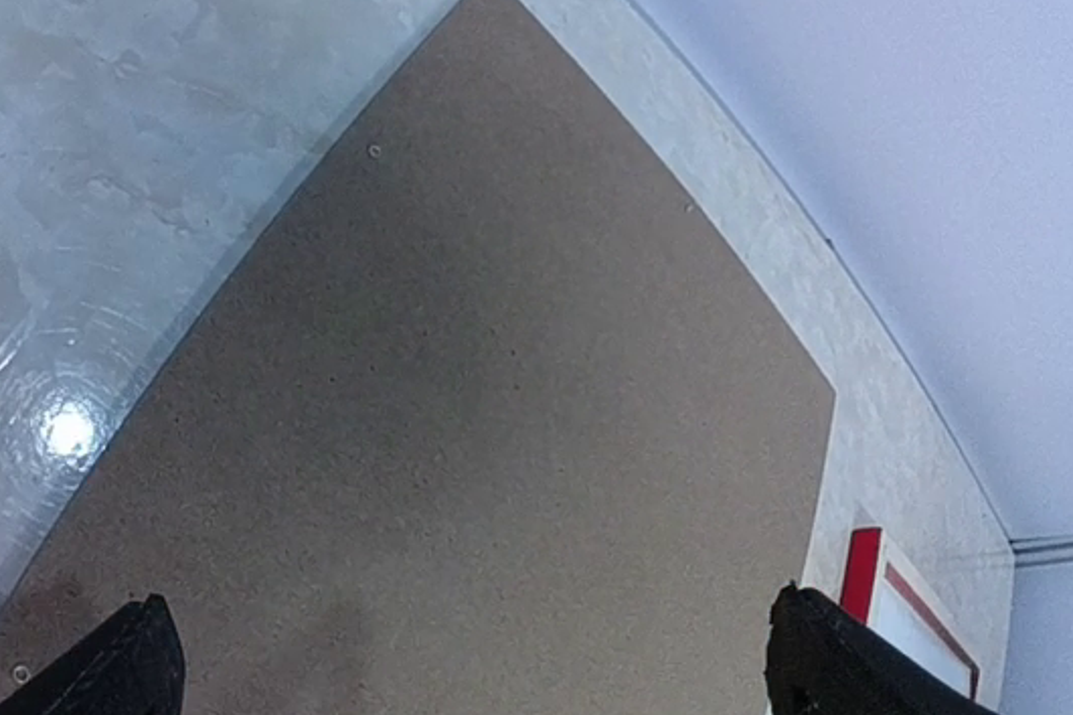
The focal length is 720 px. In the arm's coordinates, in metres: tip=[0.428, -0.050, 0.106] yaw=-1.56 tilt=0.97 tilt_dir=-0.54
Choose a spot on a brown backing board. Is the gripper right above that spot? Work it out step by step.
Brown backing board: pixel (462, 487)
Spot straight below the gripper: (246, 591)
Error right in the image: about 0.068 m
Error up in the image: about 0.029 m
Image right, in the arm's axes = (cos(yaw), sin(yaw)) = (cos(-1.56), sin(-1.56)) = (0.011, -1.000)
Image up, in the arm's axes = (-sin(yaw), cos(yaw)) = (1.000, 0.011)
Move = error right * image right + error up * image up = 0.068 * (0.011, -1.000) + 0.029 * (1.000, 0.011) = (0.030, -0.068) m
Target = tip + move = (0.428, -0.050) + (0.030, -0.068) = (0.458, -0.118) m
Distance to move = sqrt(0.030^2 + (-0.068)^2) = 0.074 m
Lined up (within 0.02 m)? 0.074 >= 0.02, so no
